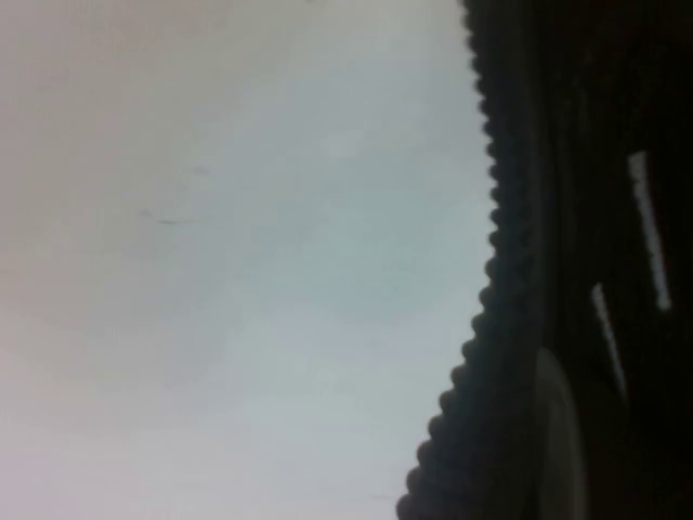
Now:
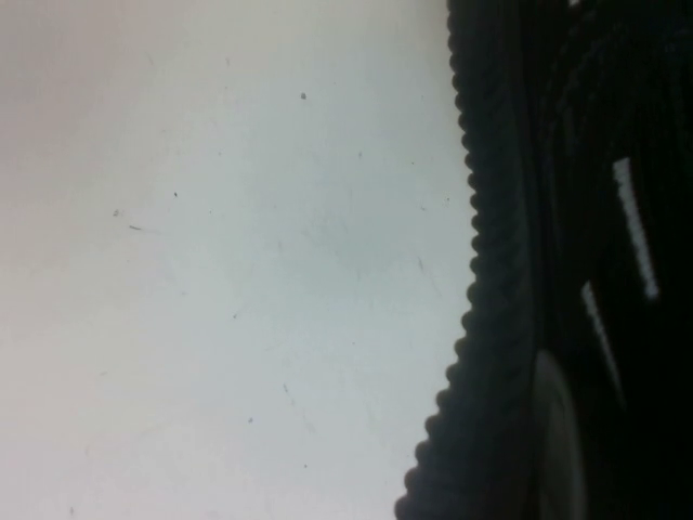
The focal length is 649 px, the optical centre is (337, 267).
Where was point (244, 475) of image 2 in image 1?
[357, 444]
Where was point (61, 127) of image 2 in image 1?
[43, 135]
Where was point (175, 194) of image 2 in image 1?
[190, 168]
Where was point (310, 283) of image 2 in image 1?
[367, 219]
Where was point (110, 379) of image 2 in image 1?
[188, 388]
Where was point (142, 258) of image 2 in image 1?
[178, 251]
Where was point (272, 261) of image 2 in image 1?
[318, 209]
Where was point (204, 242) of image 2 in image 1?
[237, 212]
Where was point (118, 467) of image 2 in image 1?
[226, 473]
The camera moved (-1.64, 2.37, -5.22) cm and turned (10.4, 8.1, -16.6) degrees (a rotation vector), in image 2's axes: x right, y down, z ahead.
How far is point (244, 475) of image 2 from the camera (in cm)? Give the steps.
In image 1: (357, 444)
Lens distortion: small
Corrected for the turn = (357, 444) rotated by (-10.4, -8.1, 16.6) degrees = (190, 564)
Parallax in y = 564 − 475 = 89 px
Pixels from centre = 564 − 267 = 297 px
Depth = (focal length × move down − pixels from centre × move ahead) / parallax = (649 × 2.37 − 297 × (-5.22)) / 89 = (1538.13 − (-1550.34)) / 89 = 3088.47 / 89 = 34.7 cm
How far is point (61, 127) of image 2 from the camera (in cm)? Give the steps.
In image 1: (43, 135)
Lens distortion: small
Corrected for the turn = (43, 135) rotated by (-10.4, -8.1, 16.6) degrees = (-26, 153)
Parallax in x = -26 − 61 = -87 px
Pixels from centre = -26 − 337 = -363 px
Depth = (focal length × move right − pixels from centre × move ahead) / parallax = (649 × (-1.64) − (-363) × (-5.22)) / (-87) = (-1064.36 − 1894.86) / (-87) = -2959.22 / (-87) = 34.0 cm
